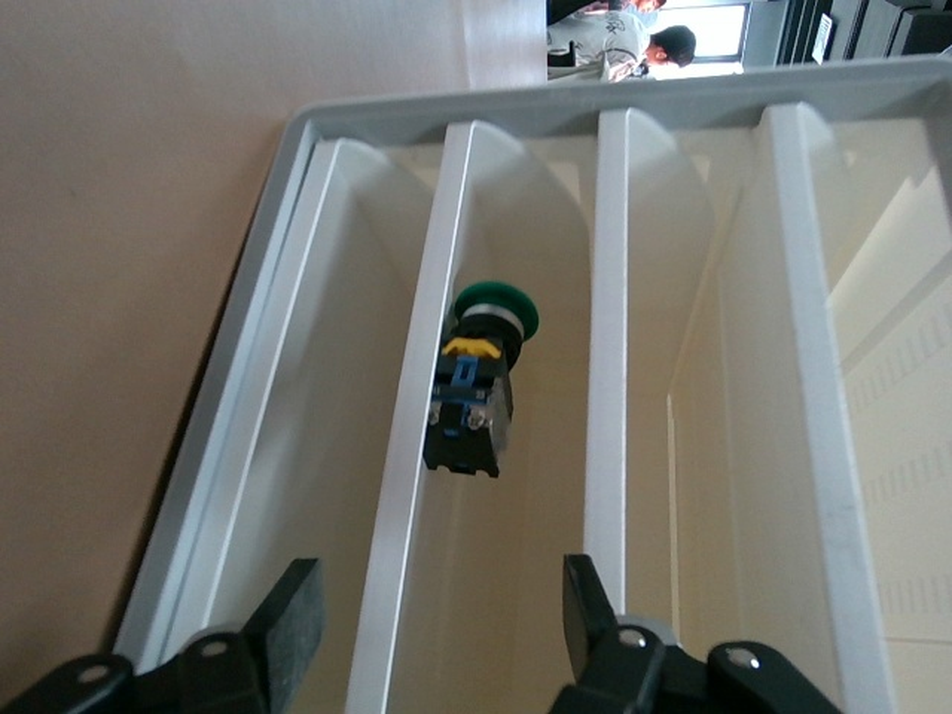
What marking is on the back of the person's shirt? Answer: Dark writing
Before grasping the green-capped button seen at x=478, y=372, what lateral and vertical alignment move is needed? Tell me briefly. Answer: I'd say 0.9 cm to the right and 5.4 cm up.
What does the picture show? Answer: A robot gripper is above a pale divided bin holding a push-button switch with a green cap, with people in the background.
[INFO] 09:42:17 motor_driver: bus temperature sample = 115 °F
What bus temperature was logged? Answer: The logged bus temperature was 115 °F.
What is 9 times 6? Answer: Nine times six is 54.
